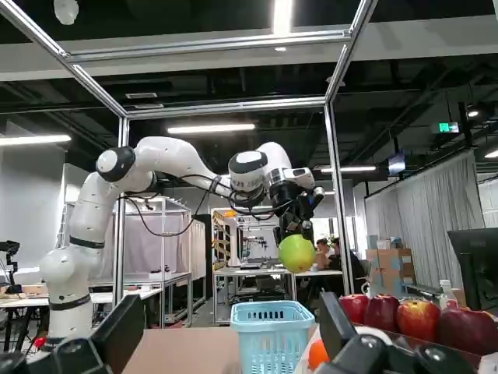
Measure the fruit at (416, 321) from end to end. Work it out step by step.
Real size ≈ 6.1 cm
Edges: (414, 336), (420, 300)
Size in pixels = √((420 - 414)² + (336 - 300)²) = 36 px
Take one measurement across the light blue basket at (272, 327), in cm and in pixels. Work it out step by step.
Real size ≈ 17.7 cm
Edges: (239, 337), (307, 337)
Size in pixels = 307 - 239 = 68 px
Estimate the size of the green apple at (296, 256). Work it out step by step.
Real size ≈ 8.5 cm
Edges: (295, 235), (298, 272)
Size in pixels = √((298 - 295)² + (272 - 235)²) = 37 px
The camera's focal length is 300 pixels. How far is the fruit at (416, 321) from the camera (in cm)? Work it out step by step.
Distance = focal length · real size / size in pixels = 300 · 6.1 / 36 = 50.8 cm
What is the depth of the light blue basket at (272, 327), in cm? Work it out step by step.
Distance = focal length · real size / size in pixels = 300 · 17.7 / 68 = 78.1 cm
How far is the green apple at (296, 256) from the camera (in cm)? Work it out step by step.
Distance = focal length · real size / size in pixels = 300 · 8.5 / 37 = 68.9 cm
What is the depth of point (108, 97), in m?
1.474
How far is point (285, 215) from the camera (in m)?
0.735
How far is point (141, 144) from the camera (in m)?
0.842
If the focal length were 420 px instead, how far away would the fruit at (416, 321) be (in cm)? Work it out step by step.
Distance = focal length · real size / size in pixels = 420 · 6.1 / 36 = 71.2 cm
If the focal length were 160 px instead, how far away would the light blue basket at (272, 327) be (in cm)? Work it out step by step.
Distance = focal length · real size / size in pixels = 160 · 17.7 / 68 = 41.6 cm
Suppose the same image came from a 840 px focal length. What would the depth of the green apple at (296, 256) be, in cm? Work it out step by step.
Distance = focal length · real size / size in pixels = 840 · 8.5 / 37 = 193.0 cm
